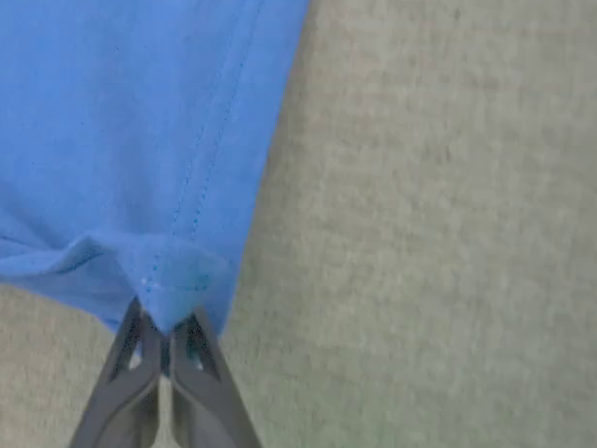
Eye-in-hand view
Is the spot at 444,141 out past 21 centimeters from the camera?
no

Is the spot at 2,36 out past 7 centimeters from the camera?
yes

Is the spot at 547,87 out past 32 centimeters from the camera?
no

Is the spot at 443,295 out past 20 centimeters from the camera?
no

